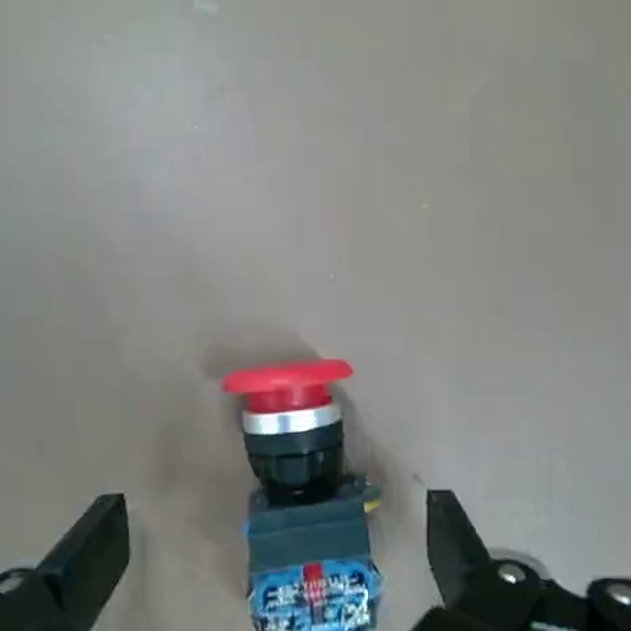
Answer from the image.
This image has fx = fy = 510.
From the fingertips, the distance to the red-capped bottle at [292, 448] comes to 2.6 centimetres.
